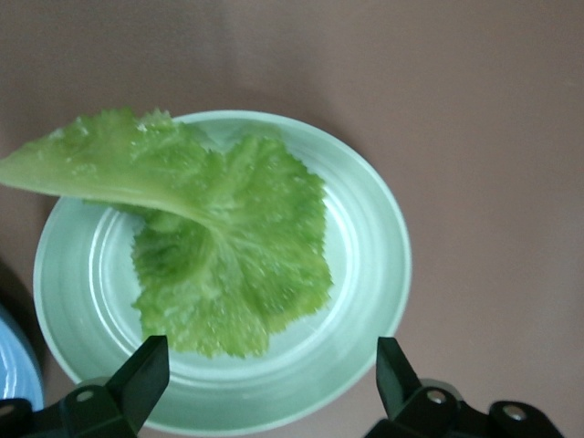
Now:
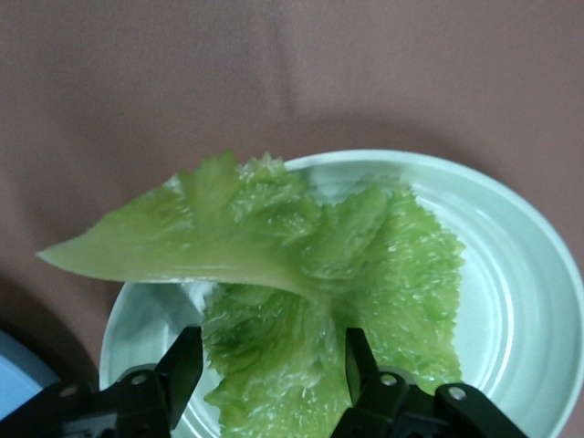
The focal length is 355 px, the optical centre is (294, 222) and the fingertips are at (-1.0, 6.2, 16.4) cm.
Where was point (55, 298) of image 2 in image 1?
out of view
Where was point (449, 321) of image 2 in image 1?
[320, 241]
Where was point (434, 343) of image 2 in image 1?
[312, 258]
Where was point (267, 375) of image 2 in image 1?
[175, 285]
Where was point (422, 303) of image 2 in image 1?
[299, 229]
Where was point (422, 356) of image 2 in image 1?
[304, 268]
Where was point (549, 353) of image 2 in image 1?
[391, 263]
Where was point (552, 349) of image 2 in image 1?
[392, 261]
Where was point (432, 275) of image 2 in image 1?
[305, 207]
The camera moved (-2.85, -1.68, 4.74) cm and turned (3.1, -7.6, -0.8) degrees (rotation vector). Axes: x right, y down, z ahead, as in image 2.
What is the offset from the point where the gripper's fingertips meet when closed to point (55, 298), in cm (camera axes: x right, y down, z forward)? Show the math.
Match in image 1: out of view, so can't triangulate
Depth ≈ 15.3 cm
Right of the camera ≈ -10.5 cm
Down from the camera ≈ 3.3 cm
From the fingertips = (right, down, depth) − fingertips = (-10.5, 3.3, 15.3) − (-1.0, 6.2, 16.4) = (-9.5, -2.9, -1.1) cm
Is that point where the fingertips would close? no
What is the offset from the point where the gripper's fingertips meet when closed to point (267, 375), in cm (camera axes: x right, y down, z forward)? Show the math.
Match in image 1: (175, 285)
Lens distortion: small
Without the rotation = (175, 285) rotated by (-3.1, 7.6, 0.8) degrees = (223, 301)
Parallax in y = 301 − 375 = -74 px
Pixels from centre = 301 − 222 = 79 px
Depth = (focal length × move down − pixels from centre × move ahead) ÷ parallax = (355 × (-1.68) − 79 × 4.74) ÷ (-74) = (-596.4 − 374.46) ÷ (-74) = -970.86 ÷ (-74) = 13.1 cm
Right of the camera = (x − centre x) × depth ÷ focal length = (267 − 294) × 13.1 ÷ 355 = -1.0 cm
Down from the camera = (y − centre y) × depth ÷ focal length = (375 − 222) × 13.1 ÷ 355 = 5.6 cm
From the fingertips = (right, down, depth) − fingertips = (-1.0, 5.6, 13.1) − (-1.0, 6.2, 16.4) = (0.0, -0.6, -3.3) cm
Is that point where the fingertips would close? maybe
